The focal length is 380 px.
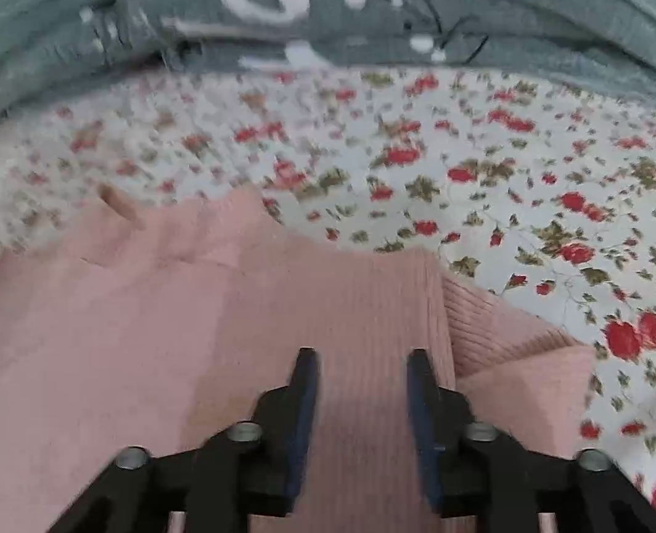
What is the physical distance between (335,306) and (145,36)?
417 mm

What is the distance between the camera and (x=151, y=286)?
0.637 ft

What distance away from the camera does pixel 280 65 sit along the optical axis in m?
0.354

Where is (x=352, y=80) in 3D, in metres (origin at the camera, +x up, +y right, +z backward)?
(0.176, 0.021, -0.329)

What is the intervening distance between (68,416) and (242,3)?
0.379m

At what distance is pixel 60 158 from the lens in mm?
344

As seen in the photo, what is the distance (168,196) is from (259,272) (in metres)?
0.128

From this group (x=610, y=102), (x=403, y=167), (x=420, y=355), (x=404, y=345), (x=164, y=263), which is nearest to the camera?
(x=420, y=355)

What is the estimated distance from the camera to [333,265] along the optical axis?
0.594 feet

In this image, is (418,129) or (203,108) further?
(203,108)

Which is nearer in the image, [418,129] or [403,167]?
[403,167]

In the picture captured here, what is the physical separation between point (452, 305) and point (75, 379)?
0.191m

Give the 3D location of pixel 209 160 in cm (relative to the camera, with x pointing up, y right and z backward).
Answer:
(8.4, -9.5, -28.6)

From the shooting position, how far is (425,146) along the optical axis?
0.256 metres

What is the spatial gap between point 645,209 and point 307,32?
340 mm

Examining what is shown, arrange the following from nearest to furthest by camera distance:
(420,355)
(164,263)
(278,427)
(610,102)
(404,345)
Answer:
(278,427) < (420,355) < (404,345) < (164,263) < (610,102)

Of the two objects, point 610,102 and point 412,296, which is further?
point 610,102

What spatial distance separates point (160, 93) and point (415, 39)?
0.289m

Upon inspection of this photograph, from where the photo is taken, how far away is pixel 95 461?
13.3 centimetres

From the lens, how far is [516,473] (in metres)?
0.062

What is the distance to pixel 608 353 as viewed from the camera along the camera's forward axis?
13.7 cm

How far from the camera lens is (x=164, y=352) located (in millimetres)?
165

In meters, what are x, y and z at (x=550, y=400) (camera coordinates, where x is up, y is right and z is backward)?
(-0.047, 0.075, -0.108)
